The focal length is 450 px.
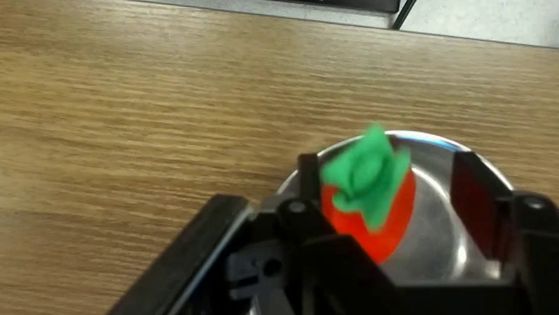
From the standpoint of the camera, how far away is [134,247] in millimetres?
246

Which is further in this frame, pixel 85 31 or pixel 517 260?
pixel 85 31

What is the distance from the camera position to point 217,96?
9.21 inches

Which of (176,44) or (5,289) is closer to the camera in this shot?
(176,44)

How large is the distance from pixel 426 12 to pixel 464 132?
2.401 ft

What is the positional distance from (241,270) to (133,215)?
5.65 inches

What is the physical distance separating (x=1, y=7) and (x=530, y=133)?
273 mm

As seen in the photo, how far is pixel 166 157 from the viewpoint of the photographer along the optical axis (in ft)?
0.79

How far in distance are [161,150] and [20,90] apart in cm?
7.6

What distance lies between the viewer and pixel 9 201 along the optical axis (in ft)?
0.81

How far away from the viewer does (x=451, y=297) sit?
0.09 m

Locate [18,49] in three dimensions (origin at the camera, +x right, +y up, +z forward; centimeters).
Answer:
(-13.0, 5.4, 23.5)

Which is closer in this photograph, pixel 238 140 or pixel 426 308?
pixel 426 308

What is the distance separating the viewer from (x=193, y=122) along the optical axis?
236 mm

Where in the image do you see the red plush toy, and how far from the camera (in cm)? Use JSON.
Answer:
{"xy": [373, 238], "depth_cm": 19.7}

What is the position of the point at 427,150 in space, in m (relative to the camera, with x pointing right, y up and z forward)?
(0.070, 0.003, 0.212)

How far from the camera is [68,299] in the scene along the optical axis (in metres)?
0.25

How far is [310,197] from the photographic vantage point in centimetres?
13.0
